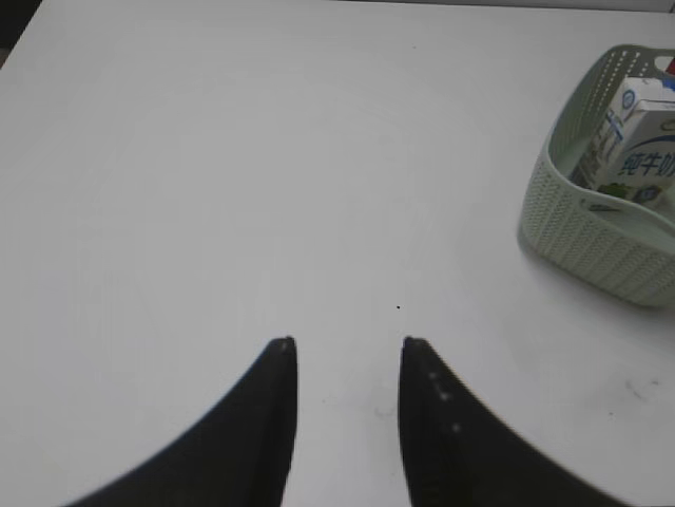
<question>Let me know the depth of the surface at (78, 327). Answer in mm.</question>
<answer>348 millimeters</answer>
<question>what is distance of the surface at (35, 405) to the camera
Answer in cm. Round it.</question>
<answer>32 centimeters</answer>
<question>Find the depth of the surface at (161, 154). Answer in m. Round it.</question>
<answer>0.45 meters</answer>
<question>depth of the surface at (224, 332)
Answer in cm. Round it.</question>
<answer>35 centimeters</answer>
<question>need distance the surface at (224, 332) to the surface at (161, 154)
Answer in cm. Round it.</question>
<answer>19 centimeters</answer>
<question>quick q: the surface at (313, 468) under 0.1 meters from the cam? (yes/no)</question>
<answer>No</answer>
